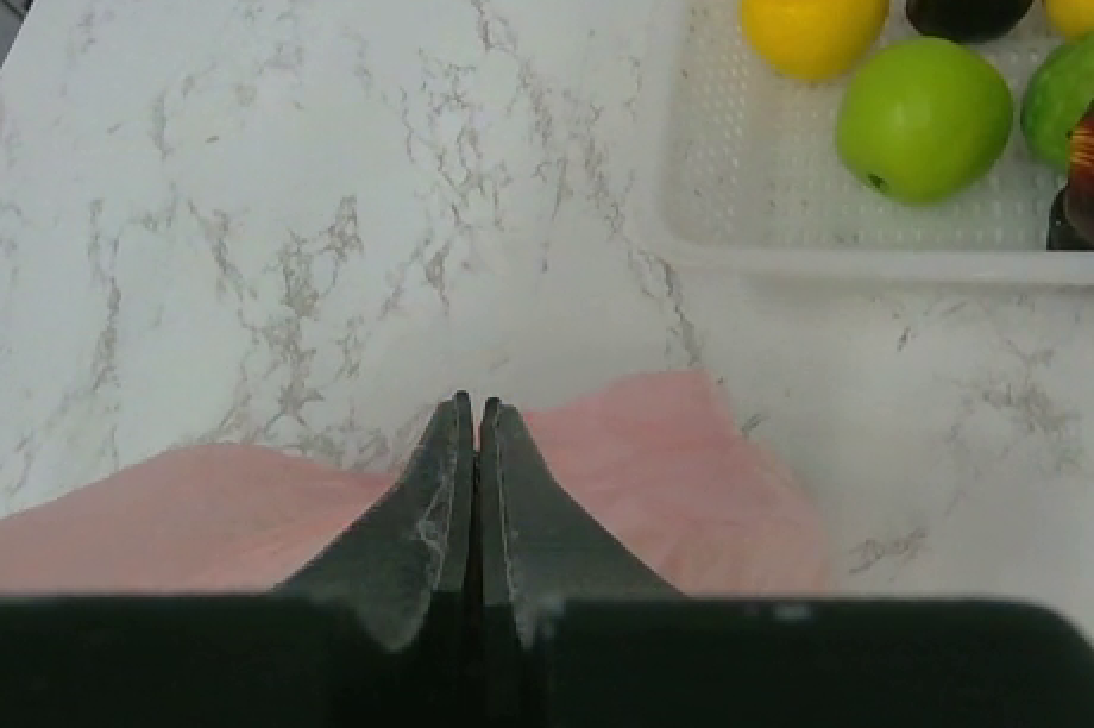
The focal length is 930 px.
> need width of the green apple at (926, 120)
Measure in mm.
About 76 mm.
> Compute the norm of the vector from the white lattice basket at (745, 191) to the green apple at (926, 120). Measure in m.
About 0.11 m.
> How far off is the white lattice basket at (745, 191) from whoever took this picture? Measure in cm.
About 53 cm.
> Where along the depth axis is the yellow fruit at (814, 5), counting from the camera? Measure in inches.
About 19 in.
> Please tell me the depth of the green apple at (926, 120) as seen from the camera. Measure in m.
About 0.43 m.
